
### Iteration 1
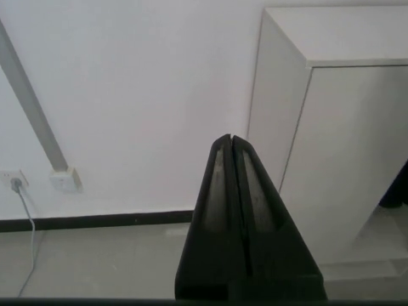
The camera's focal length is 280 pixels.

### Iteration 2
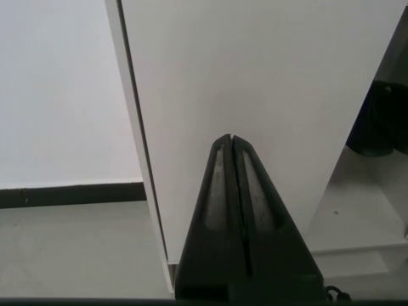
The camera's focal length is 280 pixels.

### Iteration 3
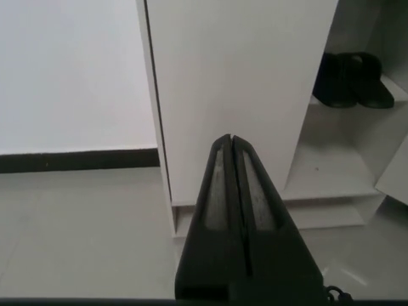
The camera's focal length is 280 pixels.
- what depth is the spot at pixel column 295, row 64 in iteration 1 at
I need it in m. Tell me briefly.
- Roughly 0.481m.
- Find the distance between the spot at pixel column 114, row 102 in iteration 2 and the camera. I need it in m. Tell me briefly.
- Roughly 0.646m.
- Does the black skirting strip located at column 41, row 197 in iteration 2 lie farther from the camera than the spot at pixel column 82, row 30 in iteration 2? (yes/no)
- yes
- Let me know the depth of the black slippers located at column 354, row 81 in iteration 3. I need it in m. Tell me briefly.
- The black slippers located at column 354, row 81 in iteration 3 sits about 0.613m away.
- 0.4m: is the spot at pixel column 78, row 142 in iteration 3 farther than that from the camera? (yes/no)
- yes
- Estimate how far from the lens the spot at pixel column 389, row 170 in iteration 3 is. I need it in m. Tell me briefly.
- Its depth is about 0.652m.
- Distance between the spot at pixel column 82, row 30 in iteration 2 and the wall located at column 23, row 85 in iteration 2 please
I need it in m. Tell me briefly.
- About 0.191m apart.
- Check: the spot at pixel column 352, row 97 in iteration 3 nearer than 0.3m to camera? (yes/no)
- no
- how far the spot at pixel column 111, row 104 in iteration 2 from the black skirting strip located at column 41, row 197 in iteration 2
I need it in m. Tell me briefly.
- Somewhere around 0.396m.
